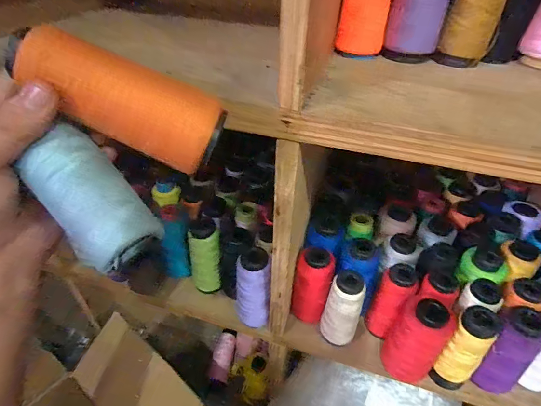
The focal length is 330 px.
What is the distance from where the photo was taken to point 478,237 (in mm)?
432

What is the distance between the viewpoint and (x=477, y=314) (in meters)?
0.34

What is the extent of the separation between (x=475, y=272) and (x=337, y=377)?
0.25m

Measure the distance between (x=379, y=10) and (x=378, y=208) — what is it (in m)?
0.24

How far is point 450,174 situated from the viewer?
52.9 cm

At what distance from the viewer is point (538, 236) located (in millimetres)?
430

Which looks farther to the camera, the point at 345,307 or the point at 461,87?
the point at 345,307

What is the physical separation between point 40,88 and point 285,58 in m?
0.14

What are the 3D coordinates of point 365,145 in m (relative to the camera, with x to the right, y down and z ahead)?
(0.066, -0.040, 0.232)

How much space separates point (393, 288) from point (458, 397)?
6.08 inches

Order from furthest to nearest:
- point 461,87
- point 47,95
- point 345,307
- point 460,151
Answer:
1. point 345,307
2. point 461,87
3. point 460,151
4. point 47,95

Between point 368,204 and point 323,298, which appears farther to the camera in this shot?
point 368,204

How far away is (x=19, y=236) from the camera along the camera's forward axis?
20.5 cm

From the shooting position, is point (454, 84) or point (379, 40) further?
point (379, 40)

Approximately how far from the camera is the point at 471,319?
0.34 meters

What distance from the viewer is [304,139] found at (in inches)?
9.63

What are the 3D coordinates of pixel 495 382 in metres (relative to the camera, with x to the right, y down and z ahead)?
(0.257, 0.205, 0.379)

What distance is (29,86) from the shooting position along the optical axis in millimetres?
164

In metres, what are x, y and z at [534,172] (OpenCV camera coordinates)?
(0.163, -0.019, 0.205)

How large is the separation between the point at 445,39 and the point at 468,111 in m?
0.11

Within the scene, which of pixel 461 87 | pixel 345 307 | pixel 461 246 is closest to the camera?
pixel 461 87

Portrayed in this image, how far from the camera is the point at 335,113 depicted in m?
0.23

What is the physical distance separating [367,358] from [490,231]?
0.762 ft
